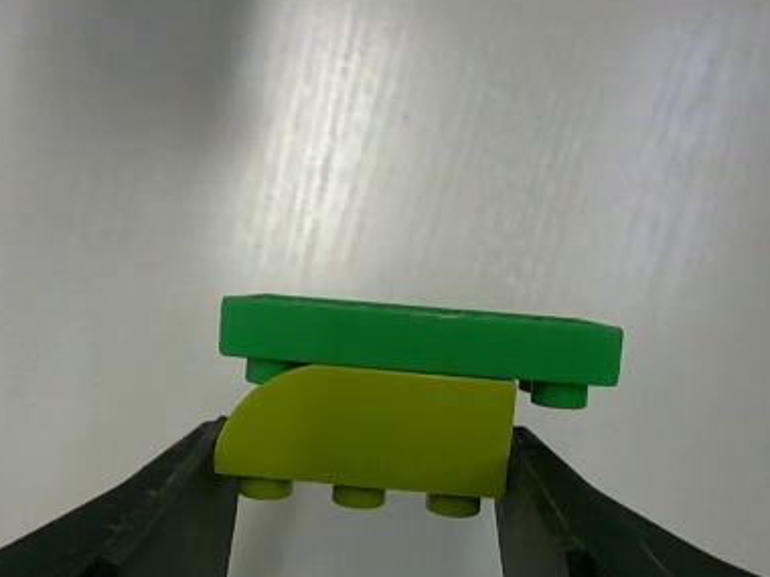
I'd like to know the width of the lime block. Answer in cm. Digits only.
2.3
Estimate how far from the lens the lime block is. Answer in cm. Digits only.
12.4
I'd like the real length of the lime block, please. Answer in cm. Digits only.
4.5
